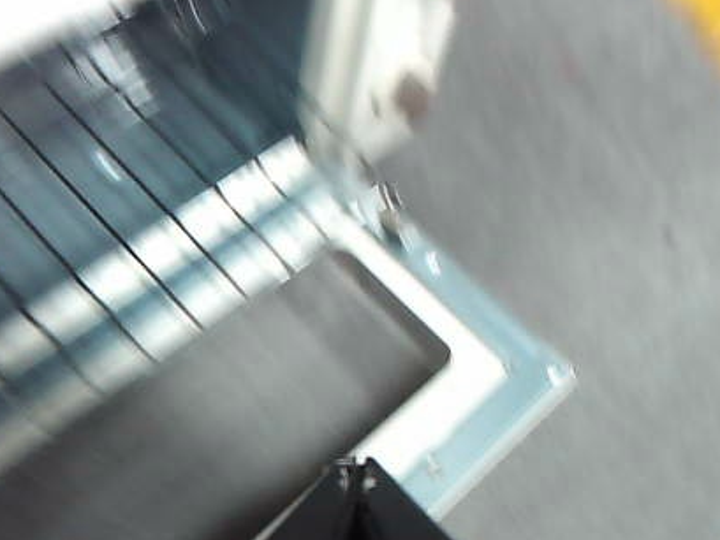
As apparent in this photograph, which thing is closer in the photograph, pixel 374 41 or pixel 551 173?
pixel 374 41

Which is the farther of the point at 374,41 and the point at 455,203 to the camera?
the point at 455,203

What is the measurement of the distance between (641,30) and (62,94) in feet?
1.233

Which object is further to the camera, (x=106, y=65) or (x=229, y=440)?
(x=106, y=65)

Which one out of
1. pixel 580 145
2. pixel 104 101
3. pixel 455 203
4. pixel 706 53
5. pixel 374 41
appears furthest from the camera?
pixel 706 53

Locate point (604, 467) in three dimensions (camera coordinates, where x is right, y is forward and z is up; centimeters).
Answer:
(12.1, 39.1, -9.8)

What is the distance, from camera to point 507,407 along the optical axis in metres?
0.370

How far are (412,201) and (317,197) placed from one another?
5.4cm

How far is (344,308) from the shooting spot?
0.414 metres

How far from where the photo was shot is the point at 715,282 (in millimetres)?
459

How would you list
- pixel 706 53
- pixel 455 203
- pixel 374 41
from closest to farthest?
pixel 374 41 → pixel 455 203 → pixel 706 53

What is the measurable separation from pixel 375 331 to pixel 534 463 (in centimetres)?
10.2

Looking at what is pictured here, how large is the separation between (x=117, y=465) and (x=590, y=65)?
383 millimetres

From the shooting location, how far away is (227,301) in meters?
0.404

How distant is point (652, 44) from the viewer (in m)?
0.550

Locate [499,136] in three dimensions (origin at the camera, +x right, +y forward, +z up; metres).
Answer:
(0.084, 0.490, 0.080)

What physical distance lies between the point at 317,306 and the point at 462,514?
0.413 ft

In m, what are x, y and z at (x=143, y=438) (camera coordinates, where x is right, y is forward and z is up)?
(-0.099, 0.363, -0.078)

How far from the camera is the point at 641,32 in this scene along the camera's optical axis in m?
0.555

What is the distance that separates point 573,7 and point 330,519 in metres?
0.520

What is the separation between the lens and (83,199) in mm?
401

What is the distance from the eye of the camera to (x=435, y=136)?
0.481 metres

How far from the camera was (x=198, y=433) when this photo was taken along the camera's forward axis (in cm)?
36.8
